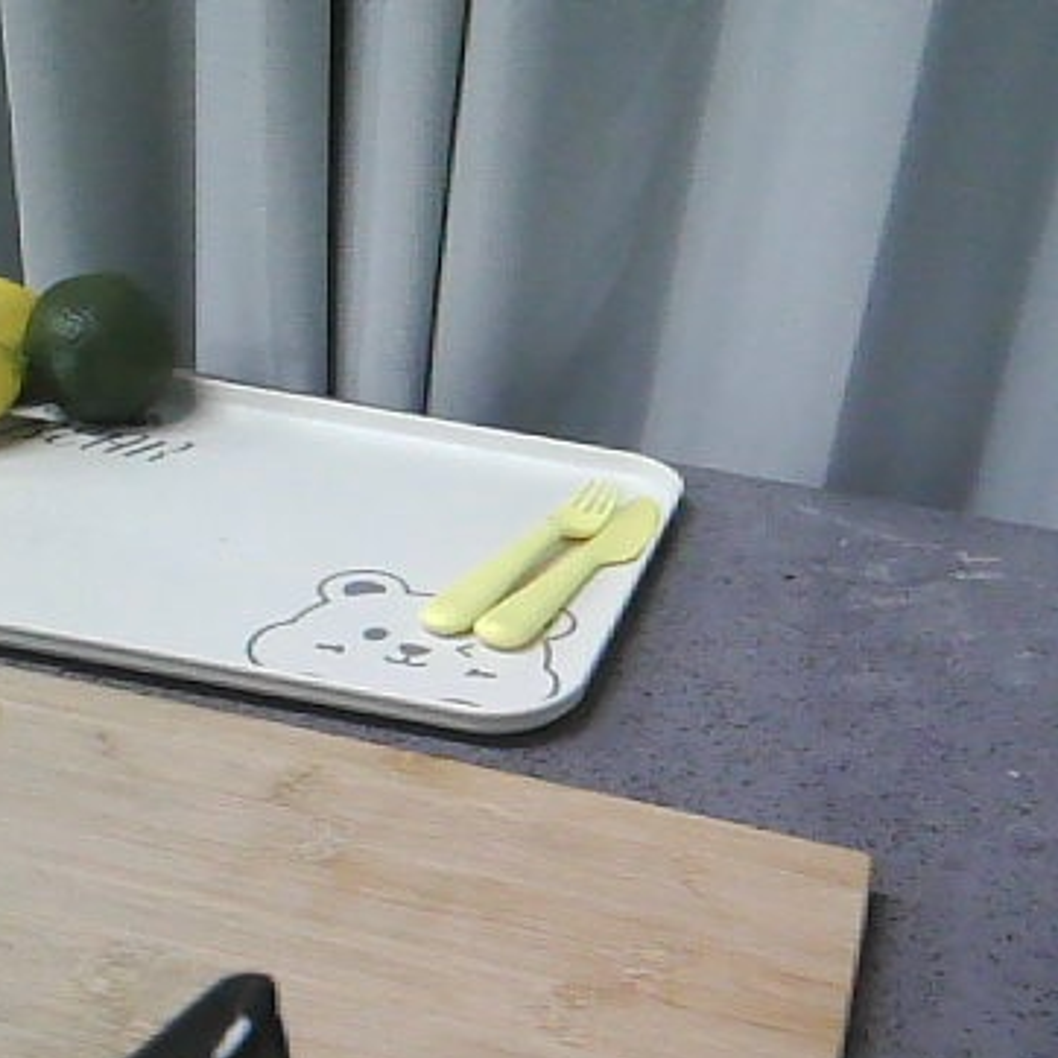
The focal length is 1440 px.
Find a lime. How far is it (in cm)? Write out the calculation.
Location: (97, 337)
Endpoints: (99, 273), (99, 422)
Span in pixels = 422 − 273 = 149 px
Real span ≈ 6.9 cm
Distance = focal length × real span ÷ span in pixels = 1440 × 6.9 ÷ 149 = 66.7 cm
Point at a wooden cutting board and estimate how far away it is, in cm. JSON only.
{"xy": [565, 1001], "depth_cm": 36.0}
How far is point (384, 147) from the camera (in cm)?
71.3
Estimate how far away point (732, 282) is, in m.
0.76
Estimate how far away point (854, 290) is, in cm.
71.7
